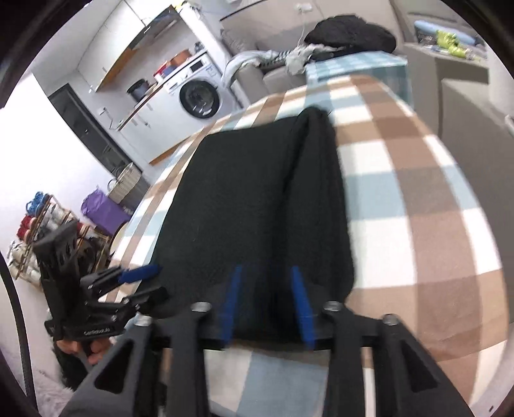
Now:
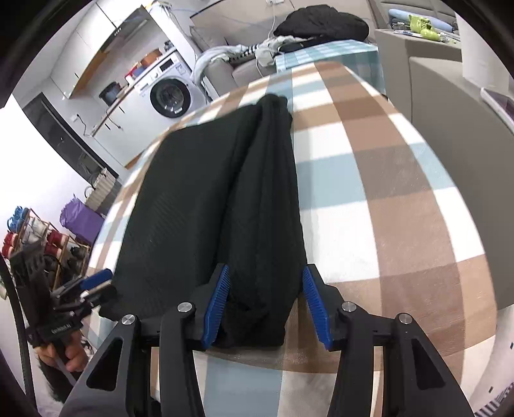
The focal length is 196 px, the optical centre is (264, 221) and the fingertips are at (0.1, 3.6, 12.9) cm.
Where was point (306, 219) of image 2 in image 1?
[353, 229]
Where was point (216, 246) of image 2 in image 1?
[273, 248]
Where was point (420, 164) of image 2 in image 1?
[452, 185]
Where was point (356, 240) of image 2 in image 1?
[397, 251]
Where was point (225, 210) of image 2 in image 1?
[277, 216]
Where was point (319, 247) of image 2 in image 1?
[365, 255]
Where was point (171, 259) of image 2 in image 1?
[217, 260]
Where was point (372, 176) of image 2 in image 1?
[411, 194]
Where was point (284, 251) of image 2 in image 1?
[336, 257]
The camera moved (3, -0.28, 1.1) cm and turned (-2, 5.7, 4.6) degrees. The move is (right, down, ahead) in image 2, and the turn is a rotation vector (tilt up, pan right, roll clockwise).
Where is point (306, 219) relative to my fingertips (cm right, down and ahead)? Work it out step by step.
Same point in image 1: (353, 229)
Lens distortion: too large to triangulate
Estimated depth ≈ 16.1 cm
Right of the camera = (x - centre x) · depth / focal length = (306 - 264) · 16.1 / 196 = 3.5 cm
Down from the camera = (y - centre y) · depth / focal length = (219 - 221) · 16.1 / 196 = -0.2 cm
Offset = (right, down, depth) - fingertips = (3.5, -0.2, 16.1) - (0.1, 3.6, 12.9) = (3.4, -3.8, 3.2) cm
Between the fingers? no
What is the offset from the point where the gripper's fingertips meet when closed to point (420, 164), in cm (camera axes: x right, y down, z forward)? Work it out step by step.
Same point in image 1: (452, 185)
Lens distortion: too large to triangulate
Estimated depth ≈ 14.0 cm
Right of the camera ≈ 15.2 cm
Down from the camera ≈ -5.6 cm
Offset = (right, down, depth) - fingertips = (15.2, -5.6, 14.0) - (0.1, 3.6, 12.9) = (15.1, -9.2, 1.1) cm
Between the fingers? no
